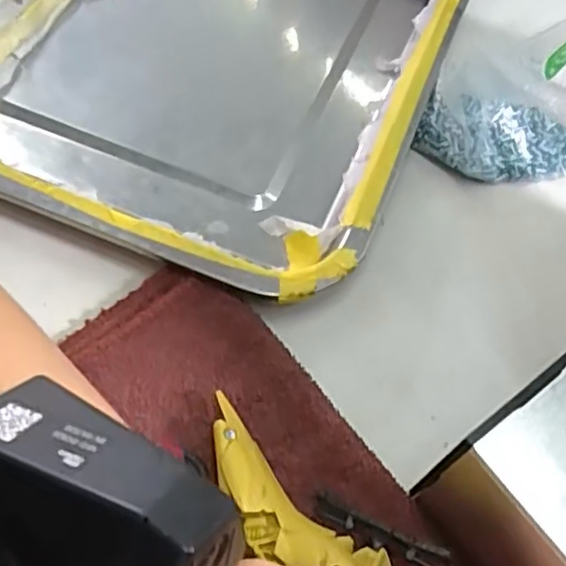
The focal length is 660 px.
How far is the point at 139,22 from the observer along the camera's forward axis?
0.353 metres

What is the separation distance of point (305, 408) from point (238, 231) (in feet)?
0.301

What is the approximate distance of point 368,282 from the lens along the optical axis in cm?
30.1

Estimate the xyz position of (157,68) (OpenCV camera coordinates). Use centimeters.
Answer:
(-6.5, -11.1, 33.7)

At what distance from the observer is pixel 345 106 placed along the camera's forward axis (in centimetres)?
34.7

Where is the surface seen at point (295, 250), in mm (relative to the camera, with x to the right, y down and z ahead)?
(6, -16, 302)

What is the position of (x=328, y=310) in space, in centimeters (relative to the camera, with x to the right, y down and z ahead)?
(2.0, 1.1, 29.2)

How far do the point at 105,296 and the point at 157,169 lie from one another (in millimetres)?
69

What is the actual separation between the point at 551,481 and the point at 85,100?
0.274 metres

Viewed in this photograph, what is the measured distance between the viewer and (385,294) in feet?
0.990

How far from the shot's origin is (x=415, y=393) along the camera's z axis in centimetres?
28.7

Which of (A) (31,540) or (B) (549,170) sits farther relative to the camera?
(B) (549,170)

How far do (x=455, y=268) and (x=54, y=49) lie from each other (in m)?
0.239

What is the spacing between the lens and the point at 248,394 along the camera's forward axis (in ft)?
0.879

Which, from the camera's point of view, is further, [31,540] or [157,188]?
[157,188]

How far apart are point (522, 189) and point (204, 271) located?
0.556 feet

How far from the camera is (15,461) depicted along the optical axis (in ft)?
0.489

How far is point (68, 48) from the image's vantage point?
351 millimetres

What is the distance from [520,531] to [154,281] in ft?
0.557

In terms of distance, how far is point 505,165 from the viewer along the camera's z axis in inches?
12.88
